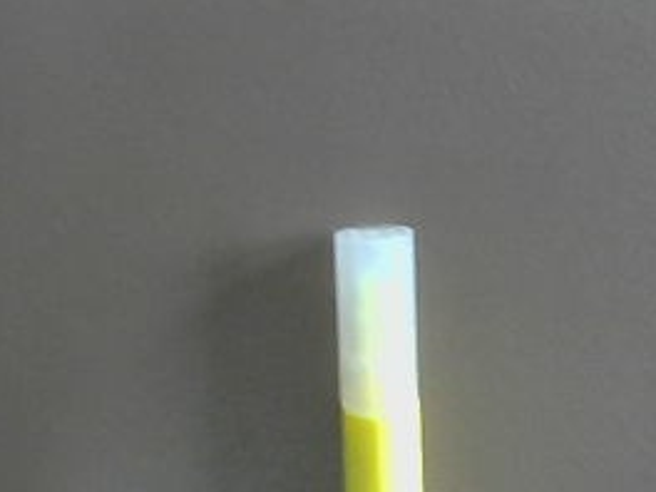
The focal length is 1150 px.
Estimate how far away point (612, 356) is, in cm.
23.7
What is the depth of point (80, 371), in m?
0.235
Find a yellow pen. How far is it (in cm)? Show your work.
Pixel: (376, 259)
Edge pixels: (345, 480), (420, 477)
Span in pixels = √((420 − 345)² + (480 − 477)²) = 75 px
Actual span ≈ 1.5 cm
Distance = focal length × actual span ÷ span in pixels = 1150 × 1.5 ÷ 75 = 23.0 cm
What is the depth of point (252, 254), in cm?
23.4
